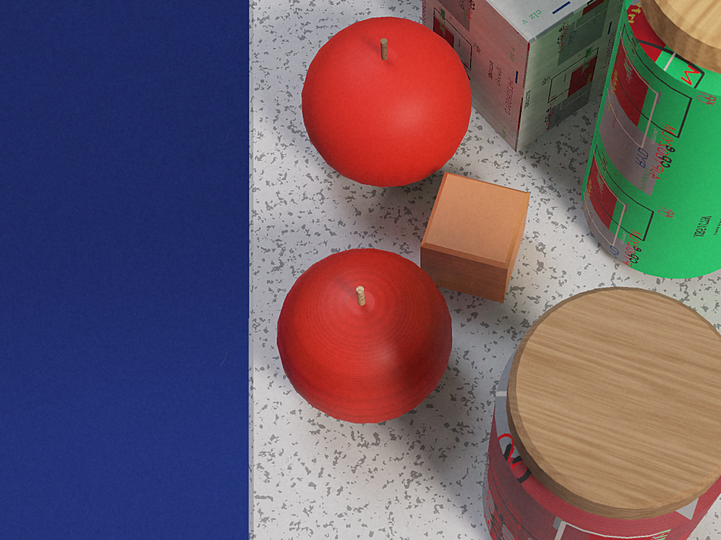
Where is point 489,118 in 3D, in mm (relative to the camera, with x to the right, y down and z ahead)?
(52, -61, 530)

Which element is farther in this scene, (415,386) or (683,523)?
(415,386)

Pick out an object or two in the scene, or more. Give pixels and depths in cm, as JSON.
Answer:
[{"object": "jar", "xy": [607, 422], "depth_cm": 35.9}]

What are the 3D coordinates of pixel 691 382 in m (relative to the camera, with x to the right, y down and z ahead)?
(0.091, 0.031, 0.363)

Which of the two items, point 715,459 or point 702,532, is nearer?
point 715,459

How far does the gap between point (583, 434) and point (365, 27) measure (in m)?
0.20

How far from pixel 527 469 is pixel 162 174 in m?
1.05

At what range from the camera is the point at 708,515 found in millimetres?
462

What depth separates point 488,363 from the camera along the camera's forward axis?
1.607 feet

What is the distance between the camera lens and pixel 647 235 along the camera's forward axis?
0.47 meters

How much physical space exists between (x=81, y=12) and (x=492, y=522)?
115.5cm

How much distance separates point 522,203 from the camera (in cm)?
48.2

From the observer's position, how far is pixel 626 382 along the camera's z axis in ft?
1.19

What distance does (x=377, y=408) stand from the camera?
44.7 centimetres

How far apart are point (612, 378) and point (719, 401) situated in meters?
0.03

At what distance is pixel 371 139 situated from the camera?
1.572 feet

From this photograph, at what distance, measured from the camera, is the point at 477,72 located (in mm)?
513

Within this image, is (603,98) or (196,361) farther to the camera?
(196,361)
